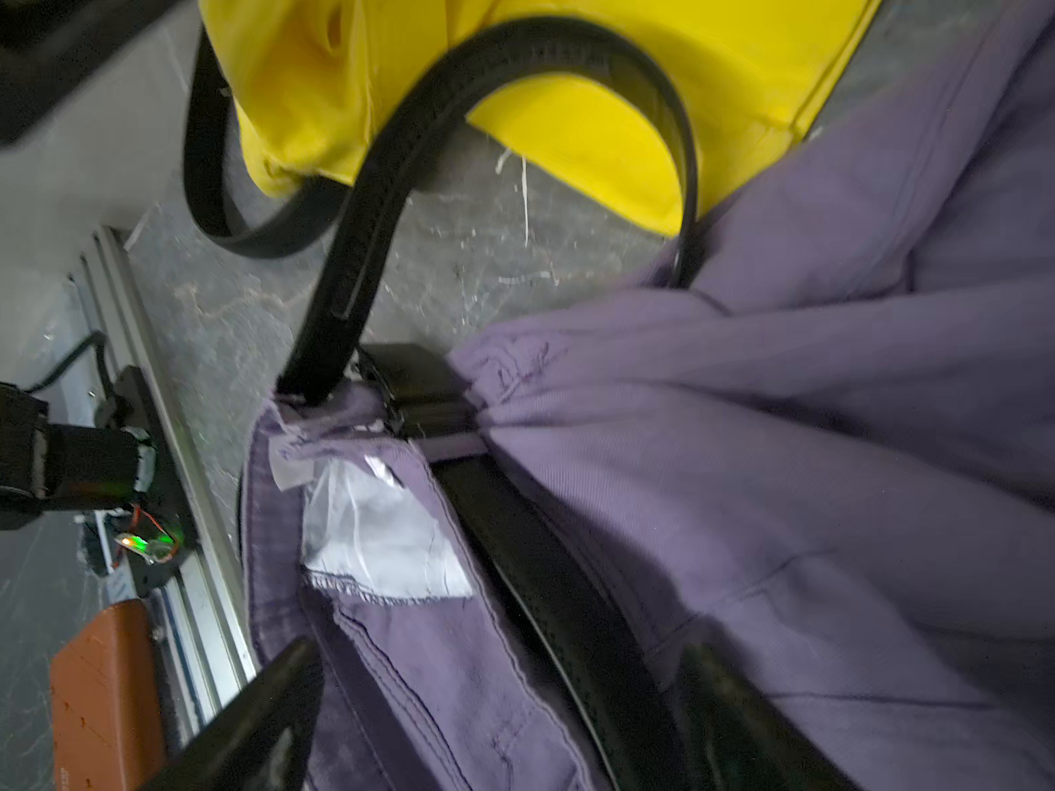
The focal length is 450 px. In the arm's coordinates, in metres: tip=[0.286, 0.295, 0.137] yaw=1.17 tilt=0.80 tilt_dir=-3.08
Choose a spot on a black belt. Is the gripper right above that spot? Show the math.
Black belt: pixel (571, 637)
Spot straight below the gripper: (580, 612)
Offset right in the image ≈ -0.003 m
Offset up in the image ≈ -0.007 m
Image right, in the arm's axes = (cos(yaw), sin(yaw)) = (cos(1.17), sin(1.17)) = (0.390, 0.921)
Image up, in the arm's axes = (-sin(yaw), cos(yaw)) = (-0.921, 0.390)
Move = offset right × image right + offset up × image up = -0.003 × (0.390, 0.921) + (-0.007) × (-0.921, 0.390) = (0.005, -0.005) m
Target = tip + move = (0.286, 0.295) + (0.005, -0.005) = (0.291, 0.290) m
Length of the move = √(0.005² + (-0.005)²) = 0.007 m
Lined up (within 0.02 m)? 0.007 < 0.02, so yes
